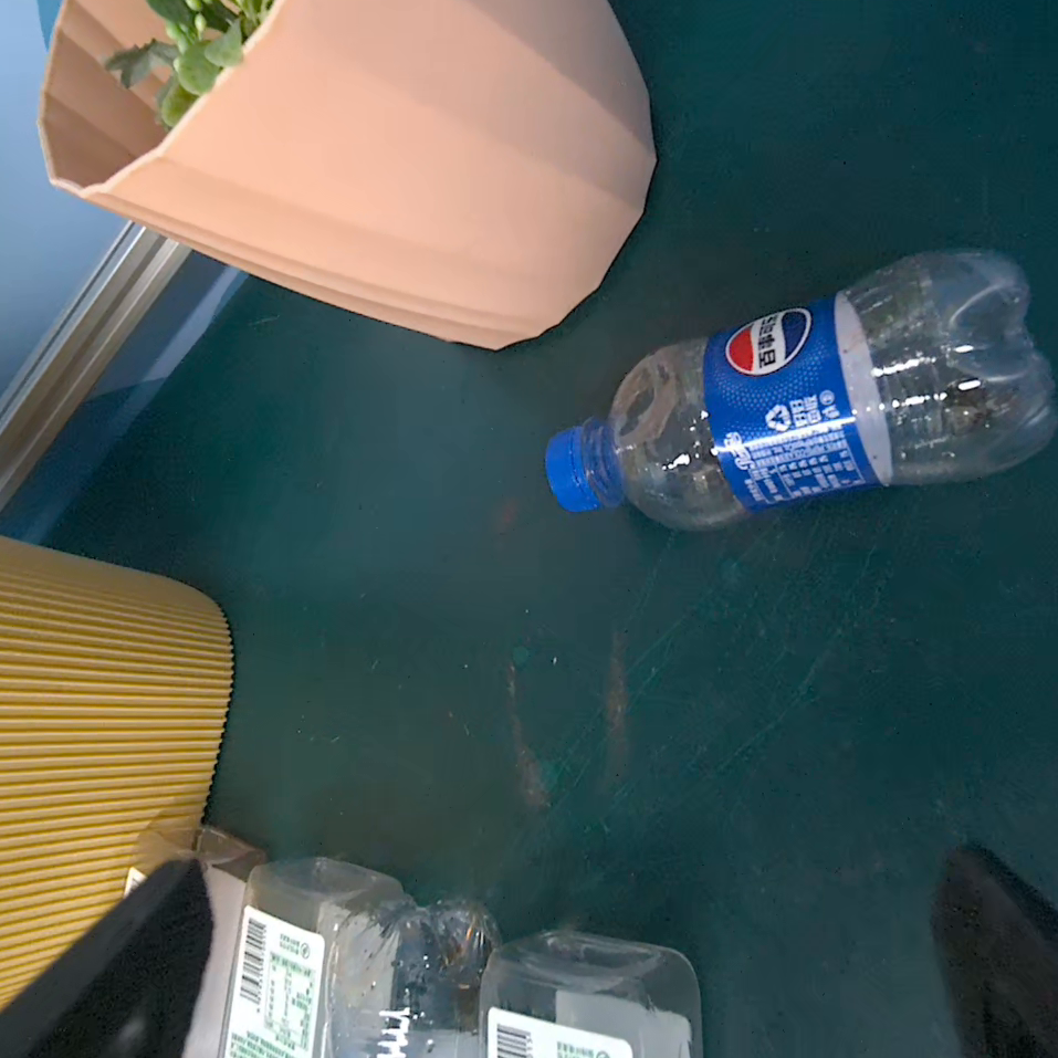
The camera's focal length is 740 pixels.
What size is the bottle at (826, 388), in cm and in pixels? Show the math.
True span ≈ 15.1 cm
Endpoints: (551, 441), (1037, 349)
Span in pixels = √((1037 − 551)² + (441 − 349)²) = 495 px
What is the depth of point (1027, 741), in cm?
21.0
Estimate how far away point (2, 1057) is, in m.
0.064
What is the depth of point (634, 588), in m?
0.292
